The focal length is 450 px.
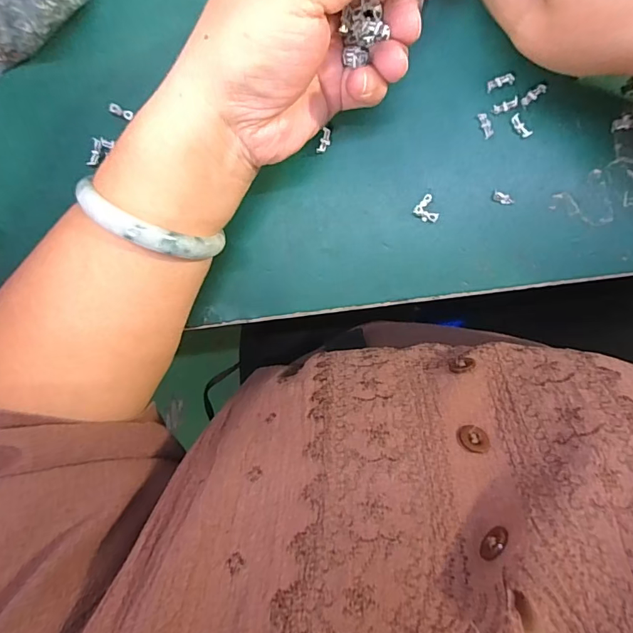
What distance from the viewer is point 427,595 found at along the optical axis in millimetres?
149

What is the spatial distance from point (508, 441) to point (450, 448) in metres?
0.03

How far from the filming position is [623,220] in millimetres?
232

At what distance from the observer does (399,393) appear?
8.05 inches

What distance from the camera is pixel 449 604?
14.8cm

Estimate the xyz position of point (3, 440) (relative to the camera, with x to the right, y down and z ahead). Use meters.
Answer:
(-0.130, 0.052, 0.187)

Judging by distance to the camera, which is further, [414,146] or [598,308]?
[598,308]

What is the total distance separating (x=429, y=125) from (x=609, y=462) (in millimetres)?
178

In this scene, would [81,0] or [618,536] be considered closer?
[618,536]

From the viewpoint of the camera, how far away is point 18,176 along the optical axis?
10.42 inches

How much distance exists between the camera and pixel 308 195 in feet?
0.80

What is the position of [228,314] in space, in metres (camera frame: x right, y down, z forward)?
(-0.051, -0.001, 0.259)

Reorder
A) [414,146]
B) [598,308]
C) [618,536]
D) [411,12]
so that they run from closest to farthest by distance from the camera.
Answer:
1. [618,536]
2. [411,12]
3. [414,146]
4. [598,308]

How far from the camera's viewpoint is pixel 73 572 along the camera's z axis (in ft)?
0.56

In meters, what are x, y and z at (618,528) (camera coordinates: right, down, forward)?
(0.105, 0.074, 0.157)

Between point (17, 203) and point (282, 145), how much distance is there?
0.586 ft

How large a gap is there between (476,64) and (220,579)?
10.23 inches

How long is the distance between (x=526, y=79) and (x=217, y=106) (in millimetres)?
159

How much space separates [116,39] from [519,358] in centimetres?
27.9

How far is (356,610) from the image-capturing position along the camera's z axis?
0.14 meters

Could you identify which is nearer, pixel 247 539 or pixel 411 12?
pixel 247 539

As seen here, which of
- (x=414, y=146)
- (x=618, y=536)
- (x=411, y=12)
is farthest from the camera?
(x=414, y=146)

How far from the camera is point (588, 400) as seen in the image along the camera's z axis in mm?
192
